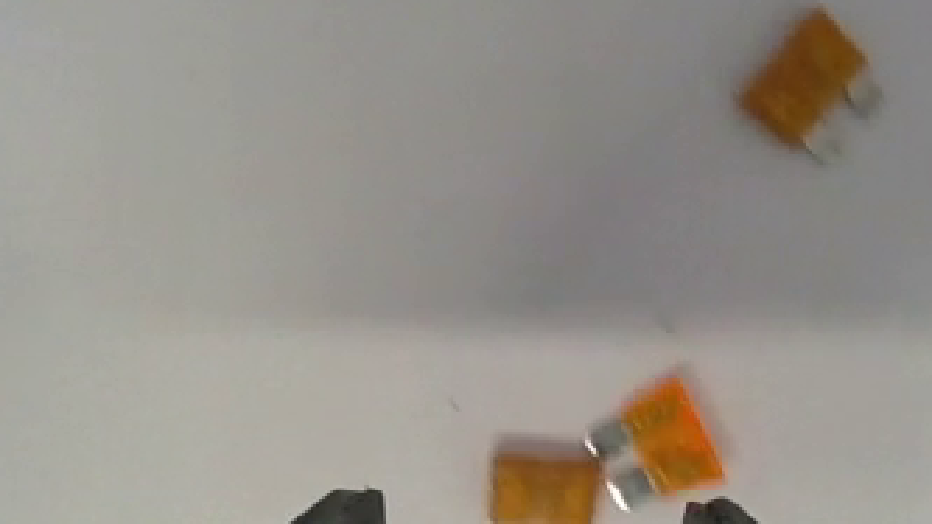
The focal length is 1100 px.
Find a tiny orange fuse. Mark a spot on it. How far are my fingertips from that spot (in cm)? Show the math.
Where the fingertips would meet: pixel (509, 519), depth ≈ 14.9 cm
Tiny orange fuse: pixel (818, 71), depth ≈ 17.3 cm
Ahead = object depth - fingertip depth = 17.3 - 14.9 = 2.4 cm
Right of the fingertips ≈ 4.8 cm
Down from the fingertips ≈ -6.8 cm
Total distance = √(ahead² + right² + down²) = √(2.4² + 4.8² + (-6.8)²) = 8.7 cm
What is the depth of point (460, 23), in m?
0.171
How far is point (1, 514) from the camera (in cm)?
18.7
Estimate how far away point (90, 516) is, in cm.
18.8
